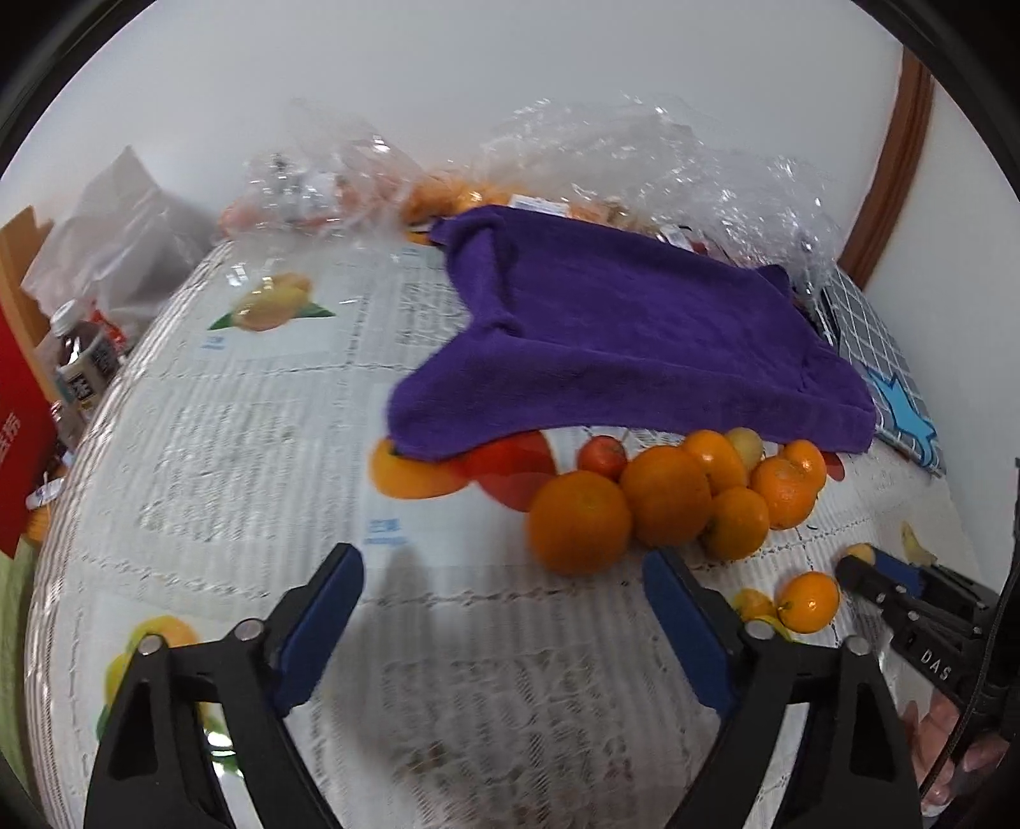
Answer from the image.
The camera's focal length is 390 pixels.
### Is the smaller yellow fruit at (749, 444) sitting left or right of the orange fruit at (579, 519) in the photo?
right

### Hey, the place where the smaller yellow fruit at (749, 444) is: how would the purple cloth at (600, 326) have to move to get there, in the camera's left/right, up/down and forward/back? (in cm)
6.6 centimeters to the right / 8.0 centimeters down / 7.4 centimeters back

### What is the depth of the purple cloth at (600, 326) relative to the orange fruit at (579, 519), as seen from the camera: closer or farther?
farther

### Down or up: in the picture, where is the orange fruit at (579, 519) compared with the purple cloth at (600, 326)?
down

